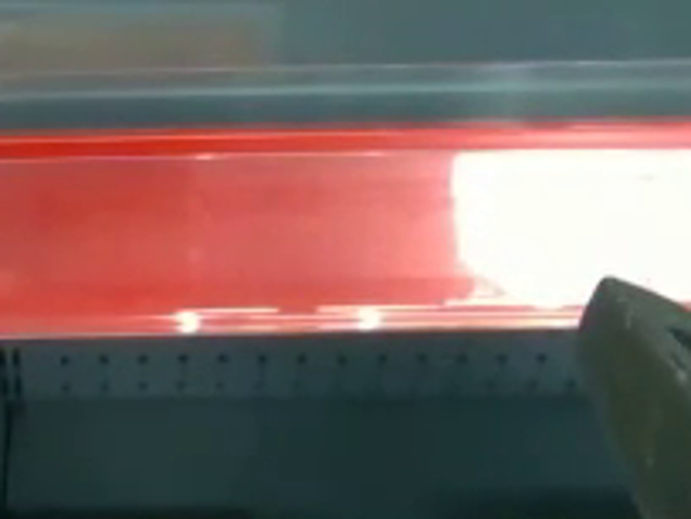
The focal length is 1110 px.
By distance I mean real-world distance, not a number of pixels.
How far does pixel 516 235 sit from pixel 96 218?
0.09m

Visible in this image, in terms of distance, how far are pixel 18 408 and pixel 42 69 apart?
490 mm

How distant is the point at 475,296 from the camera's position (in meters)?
0.24

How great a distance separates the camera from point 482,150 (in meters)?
0.23

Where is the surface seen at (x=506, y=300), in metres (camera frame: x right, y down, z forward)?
(0.031, 0.009, 0.243)

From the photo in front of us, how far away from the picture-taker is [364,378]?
729 millimetres

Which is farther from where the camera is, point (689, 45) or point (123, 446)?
point (123, 446)

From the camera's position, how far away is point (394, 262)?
0.770 ft

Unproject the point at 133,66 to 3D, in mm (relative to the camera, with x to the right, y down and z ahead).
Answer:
(-43, -39, 224)

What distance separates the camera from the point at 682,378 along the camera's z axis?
116mm

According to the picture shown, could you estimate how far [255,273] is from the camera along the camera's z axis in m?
0.23

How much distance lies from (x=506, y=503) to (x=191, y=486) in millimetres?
185

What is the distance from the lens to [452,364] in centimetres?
73.4

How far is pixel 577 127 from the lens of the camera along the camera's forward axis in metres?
0.24

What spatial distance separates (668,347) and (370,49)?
0.432 ft

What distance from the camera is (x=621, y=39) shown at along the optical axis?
252 millimetres

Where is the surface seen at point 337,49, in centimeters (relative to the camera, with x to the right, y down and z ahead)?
(-0.3, -4.2, 23.7)

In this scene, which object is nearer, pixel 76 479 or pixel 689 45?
pixel 689 45

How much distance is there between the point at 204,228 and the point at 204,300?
0.01 m

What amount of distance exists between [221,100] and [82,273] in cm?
4.3
